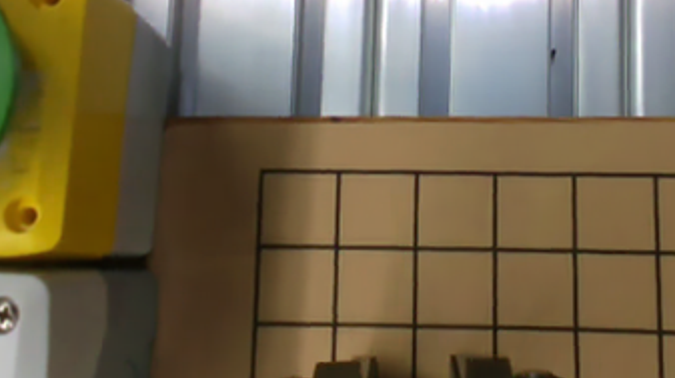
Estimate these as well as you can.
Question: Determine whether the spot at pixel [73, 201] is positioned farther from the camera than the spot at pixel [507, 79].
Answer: No.

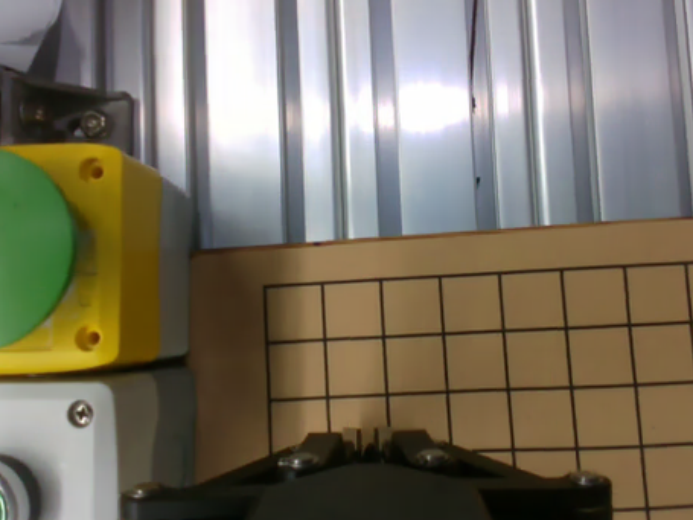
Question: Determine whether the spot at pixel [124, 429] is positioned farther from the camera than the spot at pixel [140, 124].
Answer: No.

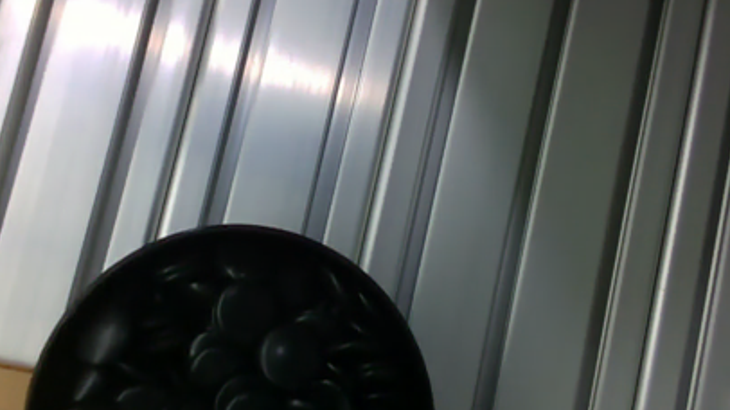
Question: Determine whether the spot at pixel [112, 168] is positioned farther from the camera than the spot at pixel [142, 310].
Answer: Yes.

